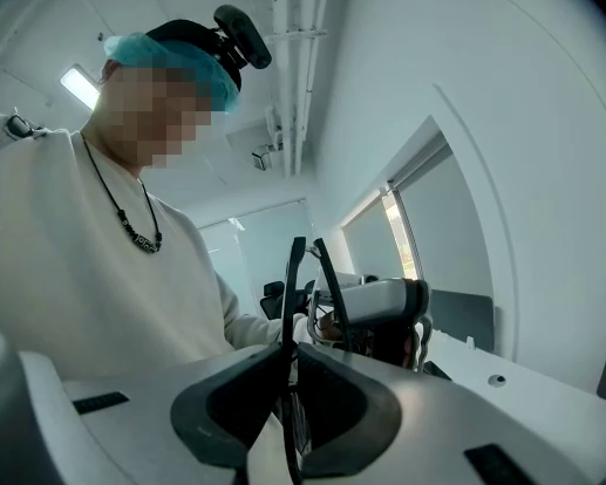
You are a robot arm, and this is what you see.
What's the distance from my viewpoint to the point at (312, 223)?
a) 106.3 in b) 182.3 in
a) 106.3 in
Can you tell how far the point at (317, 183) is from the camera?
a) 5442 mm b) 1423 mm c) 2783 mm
c) 2783 mm
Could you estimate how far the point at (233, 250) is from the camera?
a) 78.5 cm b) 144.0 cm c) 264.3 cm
c) 264.3 cm
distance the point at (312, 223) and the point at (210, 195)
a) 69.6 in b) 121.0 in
a) 69.6 in
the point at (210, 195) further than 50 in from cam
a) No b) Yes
b) Yes
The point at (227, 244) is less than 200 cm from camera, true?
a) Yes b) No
b) No
